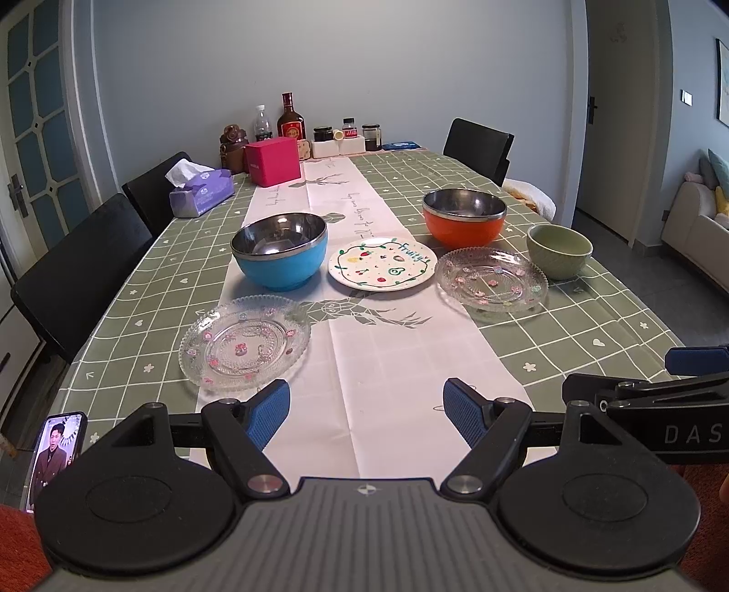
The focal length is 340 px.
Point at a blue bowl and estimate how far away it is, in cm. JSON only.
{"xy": [280, 257], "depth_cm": 37.5}
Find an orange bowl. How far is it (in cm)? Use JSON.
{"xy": [464, 222], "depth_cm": 43.2}
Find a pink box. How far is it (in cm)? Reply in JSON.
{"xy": [272, 160], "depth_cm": 82.7}
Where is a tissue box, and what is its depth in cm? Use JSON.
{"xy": [202, 194], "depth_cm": 71.1}
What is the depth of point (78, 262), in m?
0.42
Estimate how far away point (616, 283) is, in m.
0.40
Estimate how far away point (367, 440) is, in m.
0.25
